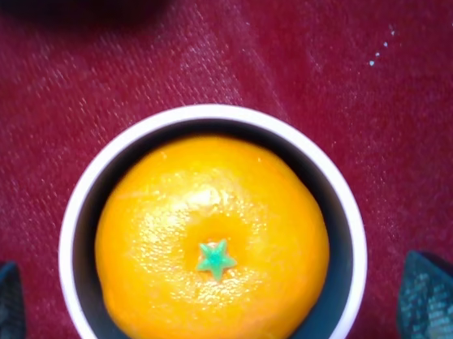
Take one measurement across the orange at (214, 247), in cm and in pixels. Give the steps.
Actual size ≈ 7.0 cm
Endpoints: (95, 247), (328, 247)
Size in pixels = 328 - 95 = 233 px
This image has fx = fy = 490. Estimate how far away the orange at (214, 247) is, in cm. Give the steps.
Depth = focal length × actual size / size in pixels = 490 × 7.0 / 233 = 14.7 cm
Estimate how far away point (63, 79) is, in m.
0.198
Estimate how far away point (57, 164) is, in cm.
19.8
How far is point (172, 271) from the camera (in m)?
0.136
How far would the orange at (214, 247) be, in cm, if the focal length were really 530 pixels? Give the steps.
Depth = focal length × actual size / size in pixels = 530 × 7.0 / 233 = 15.9 cm
